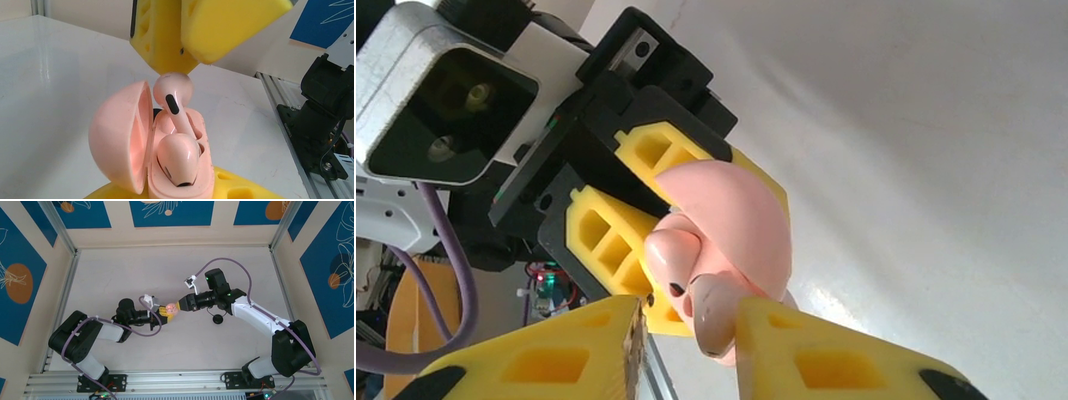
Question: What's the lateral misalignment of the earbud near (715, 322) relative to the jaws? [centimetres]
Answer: 0.5 to the right

